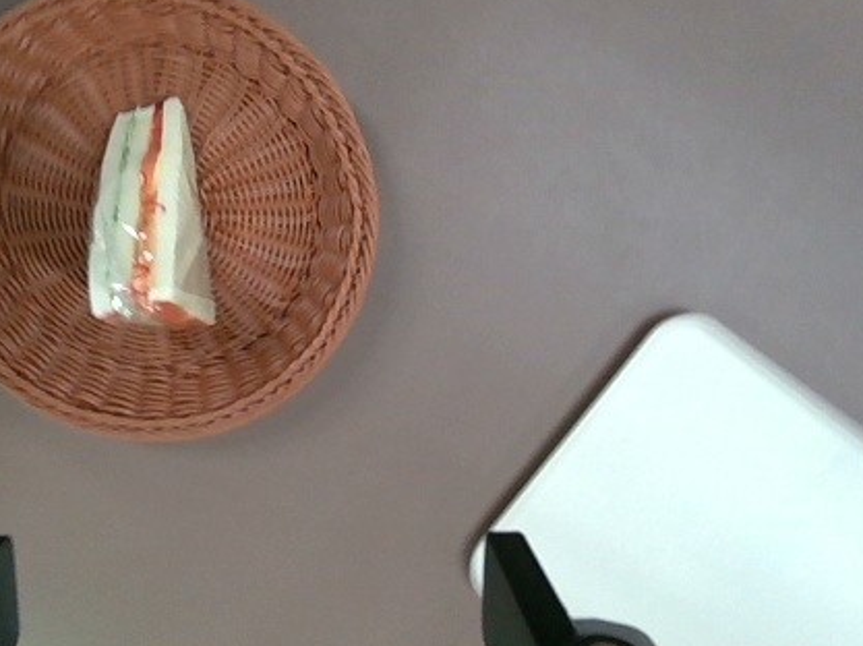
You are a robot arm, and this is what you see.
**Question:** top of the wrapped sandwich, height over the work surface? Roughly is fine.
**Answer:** 127 millimetres

